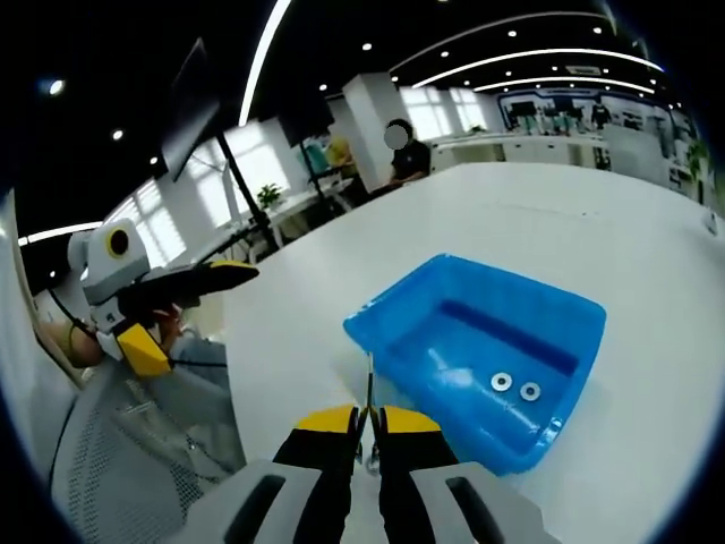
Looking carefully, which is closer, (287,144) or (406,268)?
(406,268)

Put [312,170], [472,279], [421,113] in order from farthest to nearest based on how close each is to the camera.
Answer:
[421,113]
[312,170]
[472,279]

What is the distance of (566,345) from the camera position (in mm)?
129

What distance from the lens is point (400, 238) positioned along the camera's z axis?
0.439 meters

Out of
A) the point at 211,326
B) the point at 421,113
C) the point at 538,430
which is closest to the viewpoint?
the point at 538,430

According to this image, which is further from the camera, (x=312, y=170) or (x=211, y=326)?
(x=211, y=326)

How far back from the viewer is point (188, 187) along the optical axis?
280.8cm

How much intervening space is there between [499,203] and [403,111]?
4.000 metres

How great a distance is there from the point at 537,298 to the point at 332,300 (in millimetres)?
260

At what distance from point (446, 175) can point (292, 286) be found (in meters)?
0.774

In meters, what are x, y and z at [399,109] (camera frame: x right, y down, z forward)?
(0.561, -3.045, 3.154)

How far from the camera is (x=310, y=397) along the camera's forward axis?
0.667 feet

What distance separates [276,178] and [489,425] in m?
4.280

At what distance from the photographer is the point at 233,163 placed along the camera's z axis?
2.358 feet

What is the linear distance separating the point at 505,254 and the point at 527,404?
0.217 meters

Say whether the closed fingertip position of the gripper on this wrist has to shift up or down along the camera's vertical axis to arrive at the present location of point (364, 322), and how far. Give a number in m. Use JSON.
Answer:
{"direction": "up", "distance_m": 0.035}

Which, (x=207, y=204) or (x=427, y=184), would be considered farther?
(x=207, y=204)

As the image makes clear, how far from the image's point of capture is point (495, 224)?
1.177 ft

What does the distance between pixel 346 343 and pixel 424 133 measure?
5183mm

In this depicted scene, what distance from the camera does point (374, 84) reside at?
9.128ft

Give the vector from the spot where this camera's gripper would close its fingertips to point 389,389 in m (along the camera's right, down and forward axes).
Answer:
(0.015, 0.020, 0.059)

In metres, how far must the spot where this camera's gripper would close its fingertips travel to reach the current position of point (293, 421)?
0.106

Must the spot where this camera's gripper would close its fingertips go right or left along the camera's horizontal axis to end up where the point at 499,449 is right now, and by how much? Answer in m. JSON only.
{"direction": "right", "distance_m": 0.058}

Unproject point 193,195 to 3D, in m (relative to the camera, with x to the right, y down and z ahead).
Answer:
(-2.795, -1.528, 2.892)

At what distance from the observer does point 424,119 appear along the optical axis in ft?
13.022

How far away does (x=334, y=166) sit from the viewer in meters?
1.664

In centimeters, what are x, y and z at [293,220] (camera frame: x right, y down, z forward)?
(-85.5, -82.5, 266.1)
